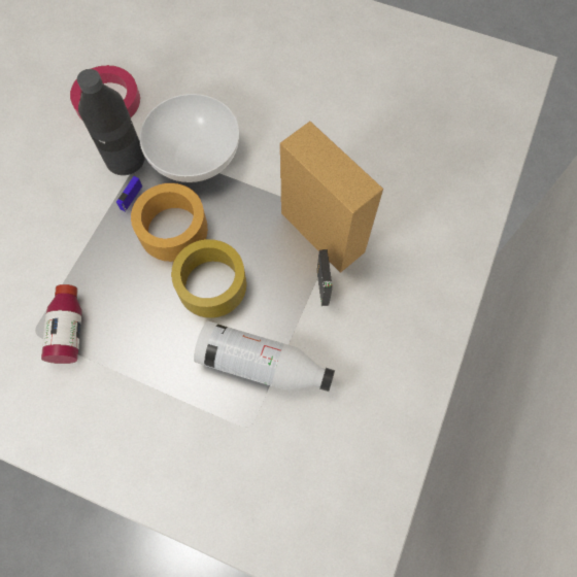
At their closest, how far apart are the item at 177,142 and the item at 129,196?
about 3 cm
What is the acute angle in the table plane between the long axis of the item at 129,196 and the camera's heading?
about 26 deg
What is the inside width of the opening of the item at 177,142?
about 15 cm
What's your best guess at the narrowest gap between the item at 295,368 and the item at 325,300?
about 8 cm
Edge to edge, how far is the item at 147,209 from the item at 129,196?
about 3 cm
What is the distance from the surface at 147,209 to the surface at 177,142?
about 14 cm
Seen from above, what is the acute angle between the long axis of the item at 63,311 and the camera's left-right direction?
about 88 deg
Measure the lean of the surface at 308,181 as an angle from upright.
about 0 deg
